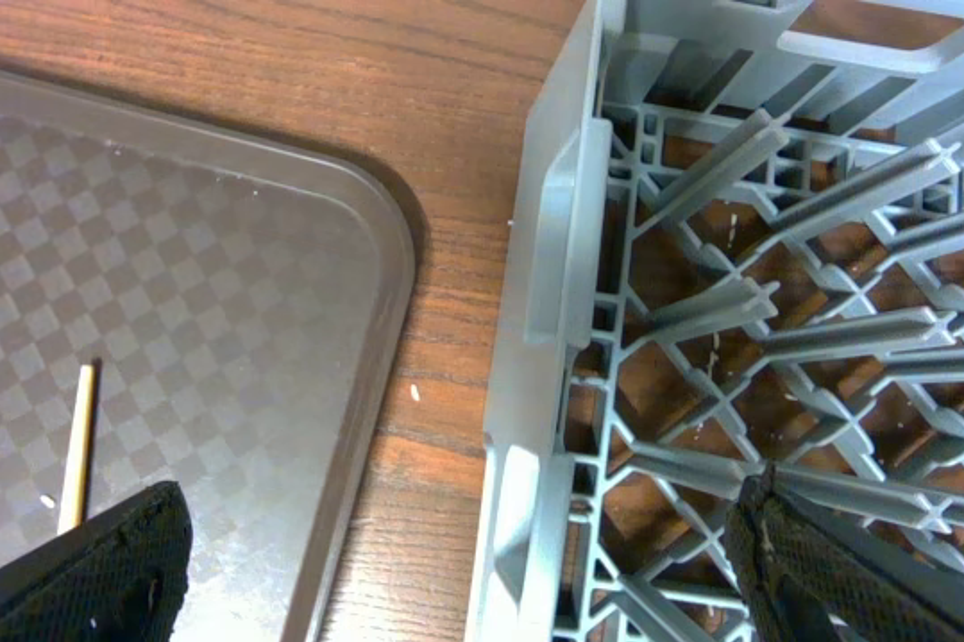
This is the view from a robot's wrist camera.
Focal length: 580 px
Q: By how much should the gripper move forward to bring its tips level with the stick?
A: Looks like 114mm.
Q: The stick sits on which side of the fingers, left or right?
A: The answer is left.
